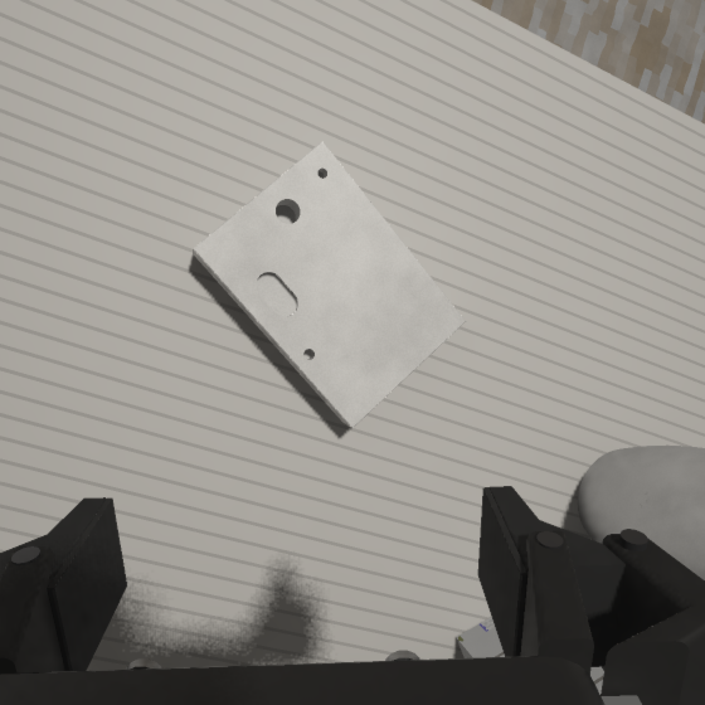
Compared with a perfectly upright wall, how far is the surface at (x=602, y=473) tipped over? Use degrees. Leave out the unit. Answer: 14
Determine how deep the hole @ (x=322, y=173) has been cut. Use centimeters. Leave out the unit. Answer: 0.7
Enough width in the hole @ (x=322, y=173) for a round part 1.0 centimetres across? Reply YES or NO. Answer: NO
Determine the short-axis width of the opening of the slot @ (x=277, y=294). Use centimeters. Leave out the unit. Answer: 1.3
